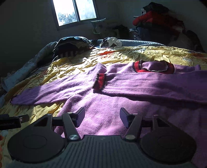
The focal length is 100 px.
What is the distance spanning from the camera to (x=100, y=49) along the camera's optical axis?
661 millimetres

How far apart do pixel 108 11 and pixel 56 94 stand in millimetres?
2747

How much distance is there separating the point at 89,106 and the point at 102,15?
2.622m

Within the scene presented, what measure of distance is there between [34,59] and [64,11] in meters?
1.526

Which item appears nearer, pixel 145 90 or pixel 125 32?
pixel 145 90

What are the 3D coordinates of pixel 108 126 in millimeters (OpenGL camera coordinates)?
(11, -76, -173)

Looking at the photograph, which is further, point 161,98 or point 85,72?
point 85,72

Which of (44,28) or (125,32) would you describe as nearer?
(44,28)

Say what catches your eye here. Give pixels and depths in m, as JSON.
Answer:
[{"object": "purple sweater", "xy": [116, 103], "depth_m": 0.213}]

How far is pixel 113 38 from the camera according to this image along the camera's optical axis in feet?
2.384

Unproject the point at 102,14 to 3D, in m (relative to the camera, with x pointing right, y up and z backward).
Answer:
(0.014, 1.884, -2.019)

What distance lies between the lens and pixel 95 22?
71.43 inches

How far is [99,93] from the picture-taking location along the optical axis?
25.2 cm

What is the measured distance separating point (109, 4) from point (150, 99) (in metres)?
2.933

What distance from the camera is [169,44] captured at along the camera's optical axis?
43.03 inches

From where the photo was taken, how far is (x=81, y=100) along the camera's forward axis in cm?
24.6

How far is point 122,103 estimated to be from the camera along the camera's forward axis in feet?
0.682

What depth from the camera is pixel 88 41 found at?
29.67 inches
